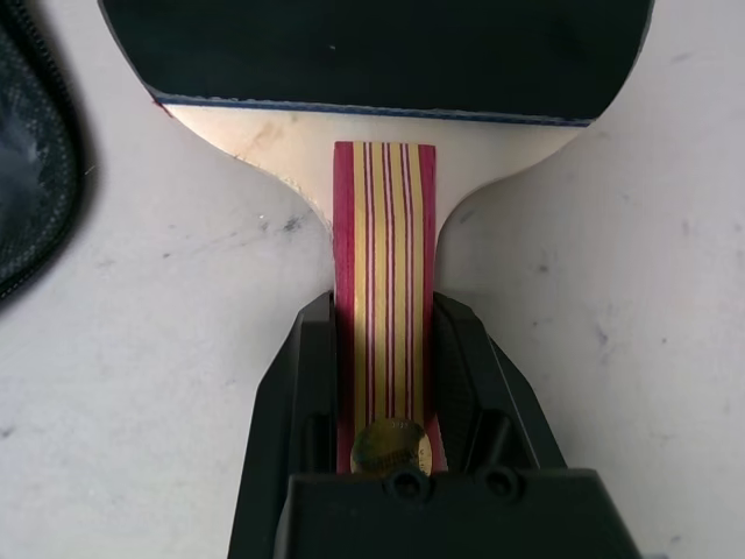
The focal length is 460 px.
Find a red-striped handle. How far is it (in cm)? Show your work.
Pixel: (384, 327)
Edge pixels: (383, 143), (387, 417)
Size in pixels = √((387 - 383)² + (417 - 143)²) = 274 px
True size ≈ 7.0 cm
Depth = focal length · true size / size in pixels = 460 · 7.0 / 274 = 11.8 cm
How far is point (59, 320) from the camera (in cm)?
14.0
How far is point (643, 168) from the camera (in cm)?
15.7
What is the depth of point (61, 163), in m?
0.135
